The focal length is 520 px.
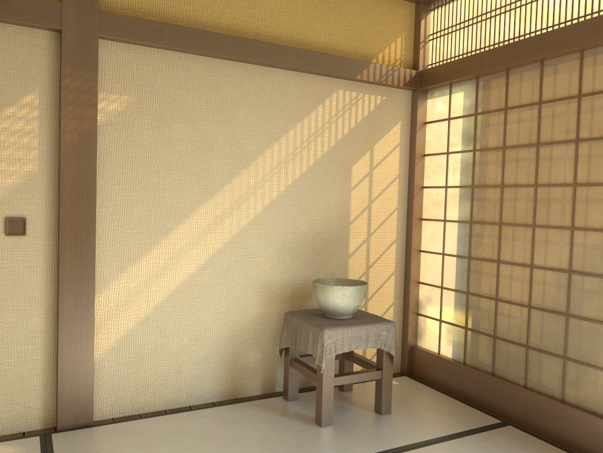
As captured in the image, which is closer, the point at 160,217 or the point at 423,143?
the point at 160,217

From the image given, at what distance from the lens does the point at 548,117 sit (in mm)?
3130

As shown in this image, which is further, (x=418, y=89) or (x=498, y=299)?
(x=418, y=89)

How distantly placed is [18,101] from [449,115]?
2816 mm

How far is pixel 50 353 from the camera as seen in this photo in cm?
297

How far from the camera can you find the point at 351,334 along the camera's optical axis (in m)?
3.13

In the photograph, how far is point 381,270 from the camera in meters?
4.04

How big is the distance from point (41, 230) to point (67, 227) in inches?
5.9

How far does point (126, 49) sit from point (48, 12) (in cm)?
43

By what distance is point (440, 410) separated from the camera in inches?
134

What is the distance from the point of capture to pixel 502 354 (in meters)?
3.42

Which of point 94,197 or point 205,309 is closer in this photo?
point 94,197

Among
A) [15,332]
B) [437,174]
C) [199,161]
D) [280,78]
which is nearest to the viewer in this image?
[15,332]

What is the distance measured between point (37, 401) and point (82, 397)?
0.24 metres

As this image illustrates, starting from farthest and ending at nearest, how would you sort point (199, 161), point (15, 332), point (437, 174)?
point (437, 174), point (199, 161), point (15, 332)

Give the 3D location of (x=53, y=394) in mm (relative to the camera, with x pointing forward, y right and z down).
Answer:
(2990, -1418, 959)

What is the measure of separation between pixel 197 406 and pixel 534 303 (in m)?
2.22

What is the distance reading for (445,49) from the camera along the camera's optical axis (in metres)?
3.90

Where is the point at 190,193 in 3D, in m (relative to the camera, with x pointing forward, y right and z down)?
(3.30, -0.70, -0.21)

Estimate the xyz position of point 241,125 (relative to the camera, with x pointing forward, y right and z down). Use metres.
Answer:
(3.44, -0.39, -0.66)

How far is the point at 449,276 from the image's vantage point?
385 centimetres

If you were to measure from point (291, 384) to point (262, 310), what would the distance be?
53 centimetres

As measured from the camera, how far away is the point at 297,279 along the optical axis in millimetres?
3694
